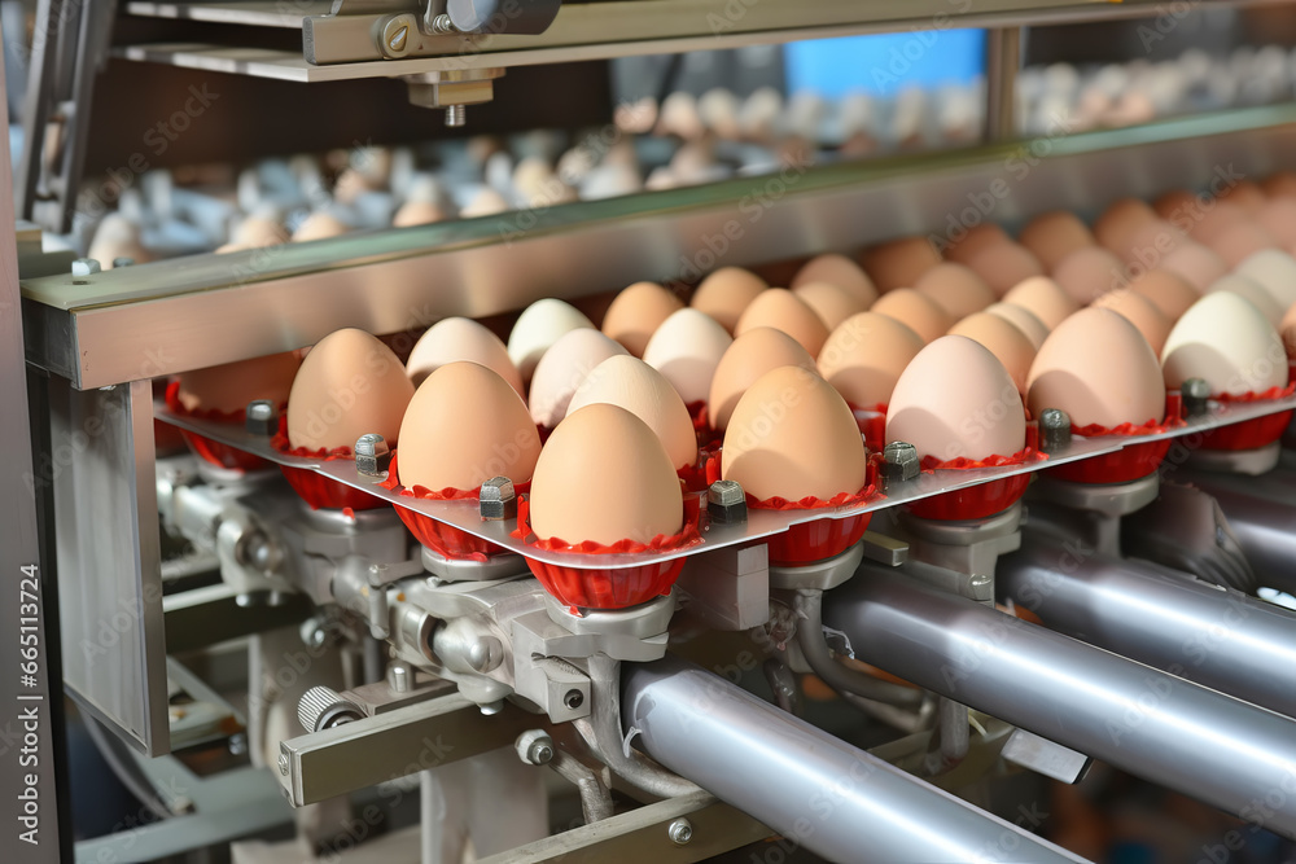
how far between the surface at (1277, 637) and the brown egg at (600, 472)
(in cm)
Approximately 21.8 centimeters

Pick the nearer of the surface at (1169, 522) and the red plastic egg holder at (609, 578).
The red plastic egg holder at (609, 578)

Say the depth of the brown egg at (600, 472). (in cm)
Approximately 63.3 centimeters

